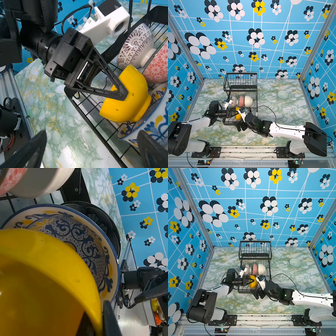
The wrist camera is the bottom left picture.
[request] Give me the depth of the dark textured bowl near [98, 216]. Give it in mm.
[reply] 187mm
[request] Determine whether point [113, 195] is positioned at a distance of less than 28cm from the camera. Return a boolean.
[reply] false
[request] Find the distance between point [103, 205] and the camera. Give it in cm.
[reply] 51cm
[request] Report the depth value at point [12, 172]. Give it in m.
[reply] 0.08m
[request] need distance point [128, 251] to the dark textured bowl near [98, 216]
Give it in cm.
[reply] 59cm
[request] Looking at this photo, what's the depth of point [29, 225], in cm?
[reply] 14cm
